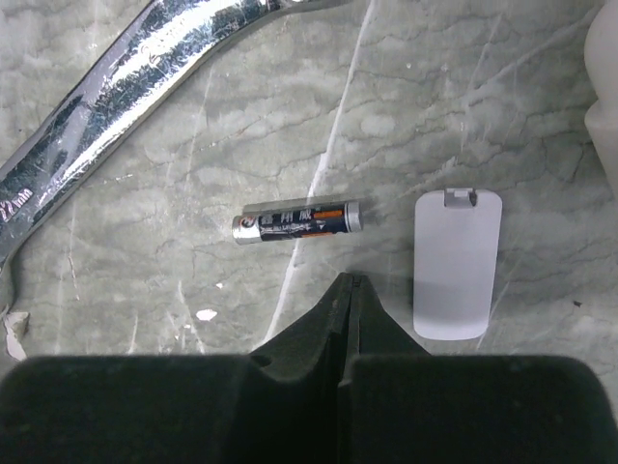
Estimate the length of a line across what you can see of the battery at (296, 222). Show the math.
Actual size ≈ 4.4 cm
Edge pixels: (233, 229), (360, 215)
Size in the image = √((360 − 233)² + (229 − 215)²) = 128 px
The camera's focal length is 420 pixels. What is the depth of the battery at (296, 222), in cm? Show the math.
Depth = focal length × actual size / size in the image = 420 × 4.4 / 128 = 14.4 cm
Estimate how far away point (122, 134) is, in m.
0.131
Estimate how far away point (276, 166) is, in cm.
13.6
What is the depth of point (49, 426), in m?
0.030
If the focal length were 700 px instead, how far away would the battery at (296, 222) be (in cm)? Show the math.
Depth = focal length × actual size / size in the image = 700 × 4.4 / 128 = 24.1 cm
